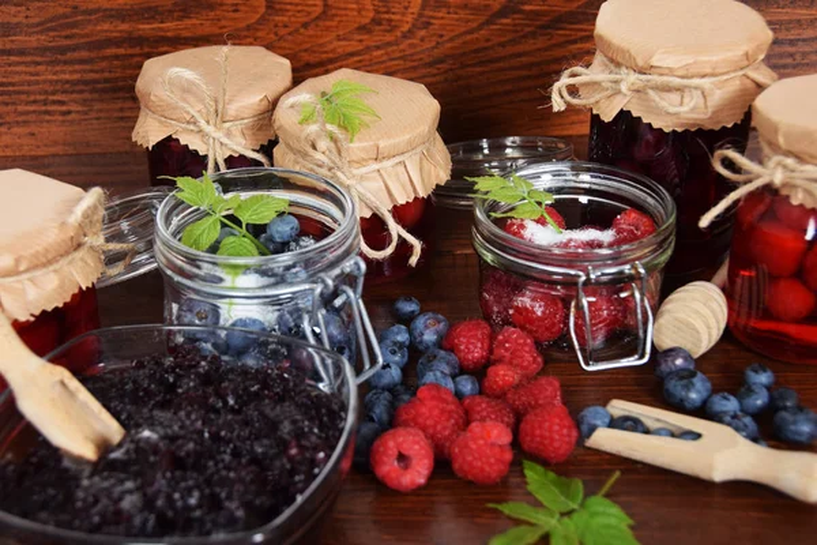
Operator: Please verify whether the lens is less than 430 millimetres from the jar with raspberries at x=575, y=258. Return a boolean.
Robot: false
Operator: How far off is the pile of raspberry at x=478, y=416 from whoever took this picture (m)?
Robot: Estimated at 0.671 metres.
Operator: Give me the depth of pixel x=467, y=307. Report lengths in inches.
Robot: 30.5 inches from the camera.
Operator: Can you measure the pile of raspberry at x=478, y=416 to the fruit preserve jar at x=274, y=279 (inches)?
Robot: It comes to 4.4 inches.
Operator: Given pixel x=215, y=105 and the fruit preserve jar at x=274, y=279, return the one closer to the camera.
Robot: the fruit preserve jar at x=274, y=279
